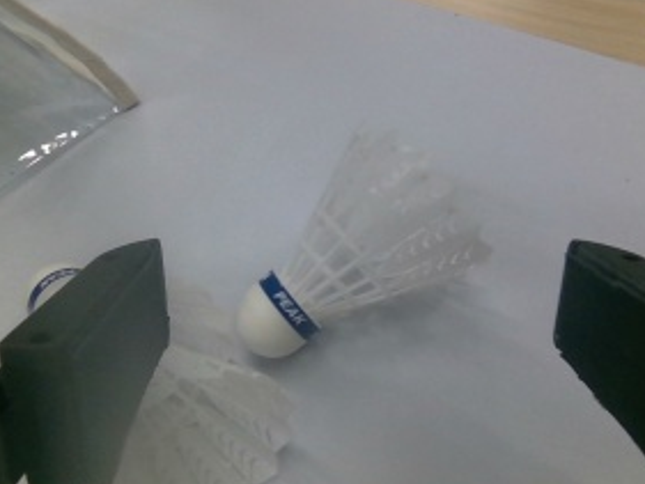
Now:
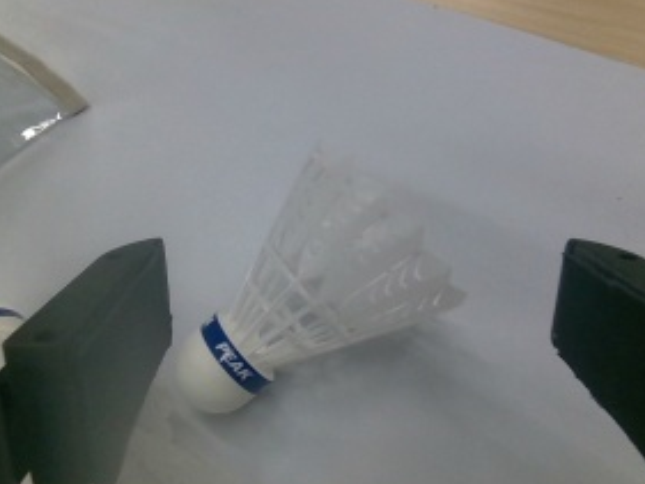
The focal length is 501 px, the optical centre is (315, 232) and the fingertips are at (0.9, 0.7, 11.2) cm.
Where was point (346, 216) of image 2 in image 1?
[390, 180]
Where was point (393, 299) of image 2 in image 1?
[430, 251]
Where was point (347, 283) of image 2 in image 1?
[390, 238]
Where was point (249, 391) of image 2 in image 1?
[301, 336]
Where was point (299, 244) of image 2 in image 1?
[348, 206]
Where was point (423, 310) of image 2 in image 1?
[455, 263]
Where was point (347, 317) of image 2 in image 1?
[388, 270]
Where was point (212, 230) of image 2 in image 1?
[258, 207]
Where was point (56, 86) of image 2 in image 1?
[113, 82]
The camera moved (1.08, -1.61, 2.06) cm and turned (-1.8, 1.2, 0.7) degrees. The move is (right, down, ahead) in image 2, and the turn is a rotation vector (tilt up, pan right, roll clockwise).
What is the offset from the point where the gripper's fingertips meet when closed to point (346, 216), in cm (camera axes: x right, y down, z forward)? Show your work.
Match in image 1: (390, 180)
Lens distortion: small
Without the rotation = (390, 180) rotated by (1.8, -1.2, -0.7) degrees = (379, 163)
Parallax in y = 163 - 216 = -53 px
Pixels from centre = 163 - 232 = -69 px
Depth = (focal length × move down - pixels from centre × move ahead) / parallax = (501 × (-1.61) - (-69) × 2.06) / (-53) = (-806.61 - (-142.14)) / (-53) = -664.47 / (-53) = 12.5 cm
Right of the camera = (x - centre x) × depth / focal length = (346 - 315) × 12.5 / 501 = 0.8 cm
Down from the camera = (y - centre y) × depth / focal length = (216 - 232) × 12.5 / 501 = -0.4 cm
From the fingertips = (right, down, depth) - fingertips = (0.8, -0.4, 12.5) - (0.9, 0.7, 11.2) = (-0.1, -1.1, 1.3) cm
Is that point where the fingertips would close? no
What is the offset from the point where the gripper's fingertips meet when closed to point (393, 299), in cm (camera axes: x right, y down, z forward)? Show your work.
Match in image 1: (430, 251)
Lens distortion: small
Without the rotation = (430, 251) rotated by (1.8, -1.2, -0.7) degrees = (419, 234)
Parallax in y = 234 - 299 = -65 px
Pixels from centre = 234 - 232 = 2 px
Depth = (focal length × move down - pixels from centre × move ahead) / parallax = (501 × (-1.61) - 2 × 2.06) / (-65) = (-806.61 - 4.12) / (-65) = -810.73 / (-65) = 12.5 cm
Right of the camera = (x - centre x) × depth / focal length = (393 - 315) × 12.5 / 501 = 1.9 cm
Down from the camera = (y - centre y) × depth / focal length = (299 - 232) × 12.5 / 501 = 1.7 cm
From the fingertips = (right, down, depth) - fingertips = (1.9, 1.7, 12.5) - (0.9, 0.7, 11.2) = (1.0, 1.0, 1.3) cm
Is that point where the fingertips would close? maybe
